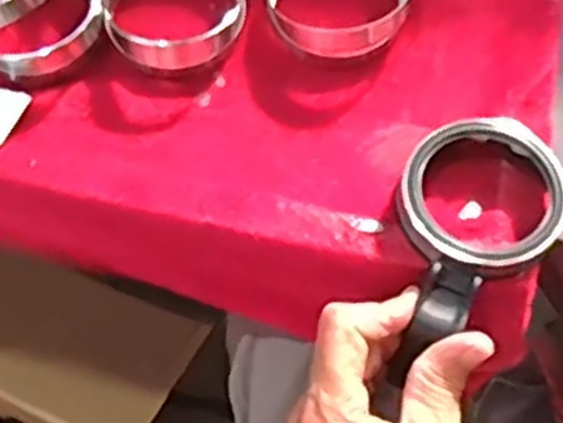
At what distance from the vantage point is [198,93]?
432mm

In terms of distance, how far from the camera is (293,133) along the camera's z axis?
0.424 m

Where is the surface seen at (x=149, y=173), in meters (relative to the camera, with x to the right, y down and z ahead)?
(-0.064, -0.019, 0.411)

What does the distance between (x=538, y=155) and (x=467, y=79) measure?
0.056m

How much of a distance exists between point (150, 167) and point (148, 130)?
20mm

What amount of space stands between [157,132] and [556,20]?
213mm

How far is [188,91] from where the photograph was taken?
1.411 feet

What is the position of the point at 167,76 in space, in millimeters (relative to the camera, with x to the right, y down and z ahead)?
(-58, -68, 429)

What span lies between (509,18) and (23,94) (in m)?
0.250

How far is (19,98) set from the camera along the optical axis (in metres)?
0.416

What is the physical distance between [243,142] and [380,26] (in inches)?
3.54

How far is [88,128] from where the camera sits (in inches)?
16.51

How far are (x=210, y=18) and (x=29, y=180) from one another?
0.132m

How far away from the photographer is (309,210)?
40.7 centimetres

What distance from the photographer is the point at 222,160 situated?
417mm

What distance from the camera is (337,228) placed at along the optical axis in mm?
404

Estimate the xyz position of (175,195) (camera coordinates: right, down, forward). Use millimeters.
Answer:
(-51, -8, 406)

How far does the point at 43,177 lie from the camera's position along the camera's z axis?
1.343 ft
